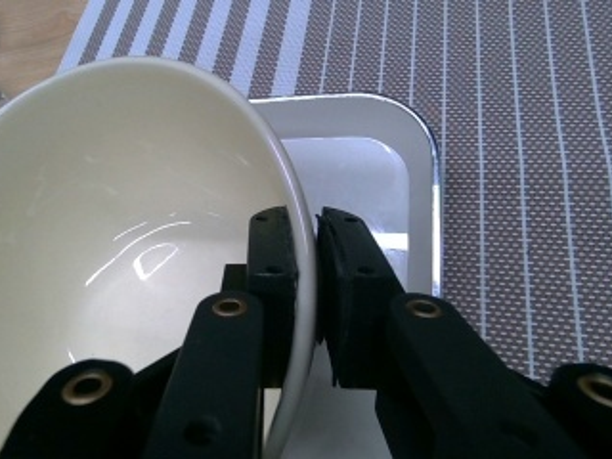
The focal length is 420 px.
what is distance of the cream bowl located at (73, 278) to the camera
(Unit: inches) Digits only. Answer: 6.6
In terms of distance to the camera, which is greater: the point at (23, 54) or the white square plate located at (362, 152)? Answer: point at (23, 54)
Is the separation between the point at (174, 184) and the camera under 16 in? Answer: yes
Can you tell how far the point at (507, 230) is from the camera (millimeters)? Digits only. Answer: 146
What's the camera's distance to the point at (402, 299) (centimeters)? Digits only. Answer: 7.5
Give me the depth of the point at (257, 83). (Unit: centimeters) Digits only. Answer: 19.6
